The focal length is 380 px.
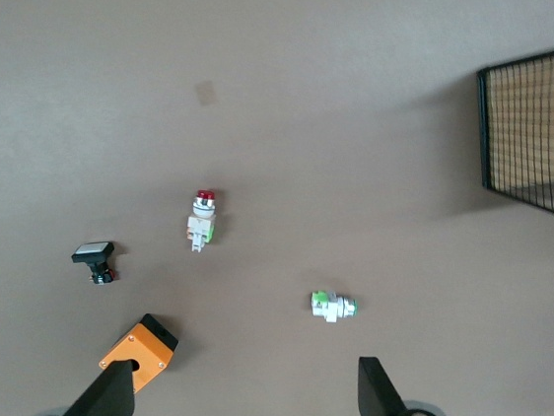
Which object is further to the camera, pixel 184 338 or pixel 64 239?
pixel 184 338

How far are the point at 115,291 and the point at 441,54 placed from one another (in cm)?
56.6

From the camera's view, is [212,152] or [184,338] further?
[184,338]

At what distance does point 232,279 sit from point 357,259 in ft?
0.617

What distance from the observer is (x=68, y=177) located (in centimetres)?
54.1

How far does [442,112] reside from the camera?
1.649 feet

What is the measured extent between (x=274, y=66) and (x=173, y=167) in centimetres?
19.1

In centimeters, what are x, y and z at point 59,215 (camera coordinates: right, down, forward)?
(-32.1, 1.1, 55.6)

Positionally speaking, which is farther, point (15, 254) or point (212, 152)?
point (15, 254)

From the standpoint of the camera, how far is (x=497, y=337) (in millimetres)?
580

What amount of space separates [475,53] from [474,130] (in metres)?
0.094

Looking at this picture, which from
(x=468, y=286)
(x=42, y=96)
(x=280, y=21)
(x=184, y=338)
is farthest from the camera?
(x=184, y=338)

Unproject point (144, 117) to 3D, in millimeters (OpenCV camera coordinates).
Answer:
(-179, -121, 516)

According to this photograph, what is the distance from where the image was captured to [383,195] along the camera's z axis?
0.532 metres

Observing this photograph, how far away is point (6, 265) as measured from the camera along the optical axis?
0.579 meters

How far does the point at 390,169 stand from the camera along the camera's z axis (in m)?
0.522

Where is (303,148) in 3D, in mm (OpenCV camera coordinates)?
(35, -80, 519)

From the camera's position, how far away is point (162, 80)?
50.4 centimetres

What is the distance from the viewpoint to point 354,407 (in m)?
0.623

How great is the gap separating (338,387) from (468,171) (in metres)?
0.391

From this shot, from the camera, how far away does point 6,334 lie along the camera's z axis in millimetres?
611

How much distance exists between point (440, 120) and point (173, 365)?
54.7 centimetres

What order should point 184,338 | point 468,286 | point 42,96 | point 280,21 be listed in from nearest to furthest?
point 280,21 < point 42,96 < point 468,286 < point 184,338
